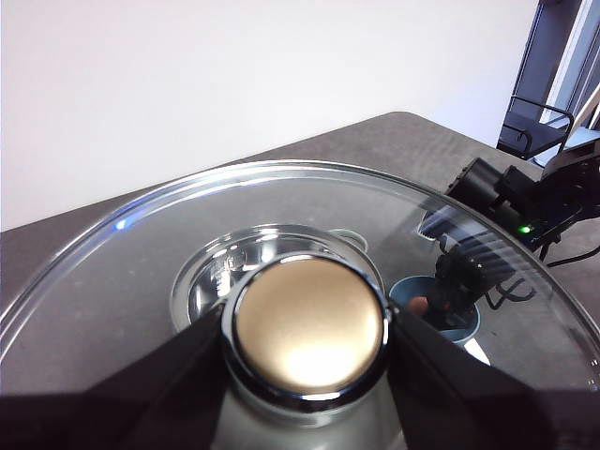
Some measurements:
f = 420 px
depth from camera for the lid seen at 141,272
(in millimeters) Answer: It's 194 mm away.
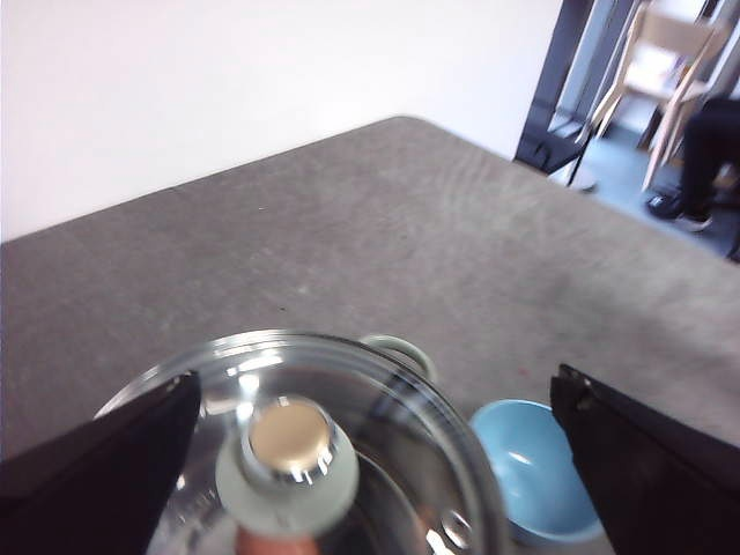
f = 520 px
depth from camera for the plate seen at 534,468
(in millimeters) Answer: It's 465 mm away.
